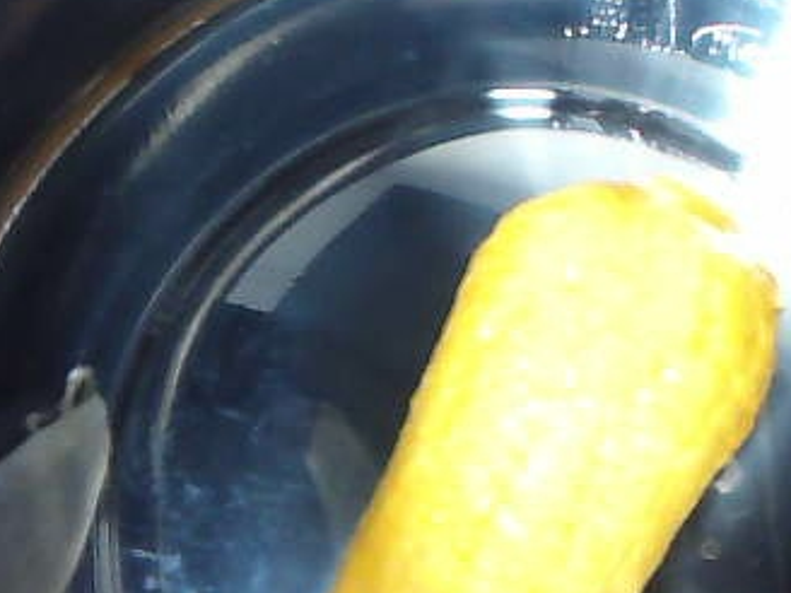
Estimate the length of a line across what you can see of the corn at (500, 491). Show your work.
Actual span: about 3.3 cm
Opposite edges: (396, 447), (660, 560)
Apparent span = sqrt((660 - 396)^2 + (560 - 447)^2) = 287 px
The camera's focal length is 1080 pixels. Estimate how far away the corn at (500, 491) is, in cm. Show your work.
Distance from the camera = focal length * actual span / apparent span = 1080 * 3.3 / 287 = 12.4 cm
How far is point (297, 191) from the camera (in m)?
0.188
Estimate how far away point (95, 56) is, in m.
0.159
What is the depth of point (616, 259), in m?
0.125
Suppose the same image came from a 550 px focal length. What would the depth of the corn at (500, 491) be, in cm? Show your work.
Distance from the camera = focal length * actual span / apparent span = 550 * 3.3 / 287 = 6.3 cm
